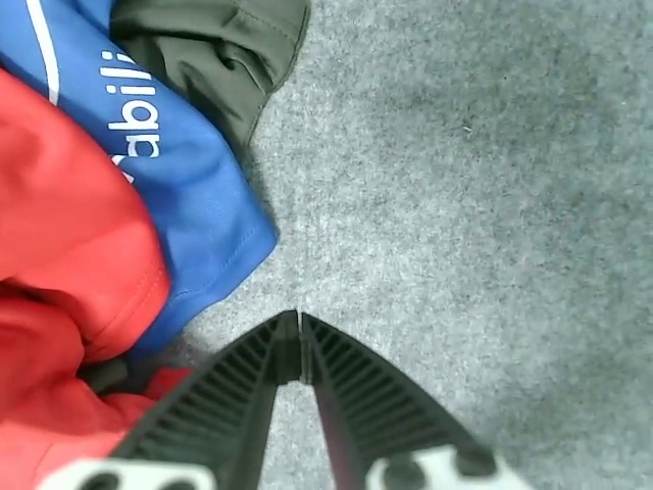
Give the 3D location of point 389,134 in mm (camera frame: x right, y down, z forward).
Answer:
(30, -52, 215)

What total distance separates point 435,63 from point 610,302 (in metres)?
0.145

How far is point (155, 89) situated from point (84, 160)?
0.040m

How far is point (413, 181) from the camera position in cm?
22.0

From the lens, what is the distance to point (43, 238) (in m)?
0.160

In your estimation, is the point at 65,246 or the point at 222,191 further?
the point at 222,191

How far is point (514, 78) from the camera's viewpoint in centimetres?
20.7

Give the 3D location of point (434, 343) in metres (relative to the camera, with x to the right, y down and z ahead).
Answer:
(0.056, 0.051, 0.239)

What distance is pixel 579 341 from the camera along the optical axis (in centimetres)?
23.4

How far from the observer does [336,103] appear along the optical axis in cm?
21.3

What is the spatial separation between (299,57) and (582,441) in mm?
245

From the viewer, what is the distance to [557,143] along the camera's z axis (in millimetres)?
212

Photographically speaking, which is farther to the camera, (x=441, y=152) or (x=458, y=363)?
(x=458, y=363)

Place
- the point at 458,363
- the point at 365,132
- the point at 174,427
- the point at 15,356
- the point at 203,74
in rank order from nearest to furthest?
the point at 174,427 → the point at 15,356 → the point at 203,74 → the point at 365,132 → the point at 458,363

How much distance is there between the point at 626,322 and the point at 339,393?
199 millimetres

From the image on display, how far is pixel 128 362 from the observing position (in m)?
0.233

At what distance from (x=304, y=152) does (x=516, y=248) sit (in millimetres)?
113

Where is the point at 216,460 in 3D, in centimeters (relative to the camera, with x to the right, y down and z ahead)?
(-1.8, 3.6, 7.8)

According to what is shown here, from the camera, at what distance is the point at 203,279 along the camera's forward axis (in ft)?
0.710

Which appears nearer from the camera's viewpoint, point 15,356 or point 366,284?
point 15,356

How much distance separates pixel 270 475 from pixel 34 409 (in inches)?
5.55

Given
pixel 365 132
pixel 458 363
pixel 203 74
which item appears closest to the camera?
pixel 203 74

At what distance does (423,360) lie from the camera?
24.1cm
